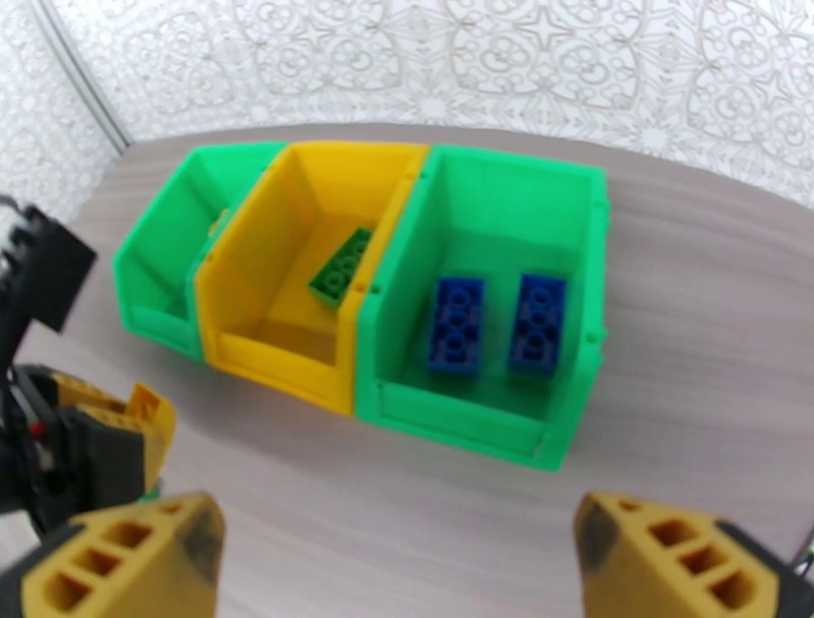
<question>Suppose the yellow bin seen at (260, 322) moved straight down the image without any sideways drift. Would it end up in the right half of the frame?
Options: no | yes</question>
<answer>no</answer>
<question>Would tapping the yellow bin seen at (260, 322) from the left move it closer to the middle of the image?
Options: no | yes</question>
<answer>yes</answer>
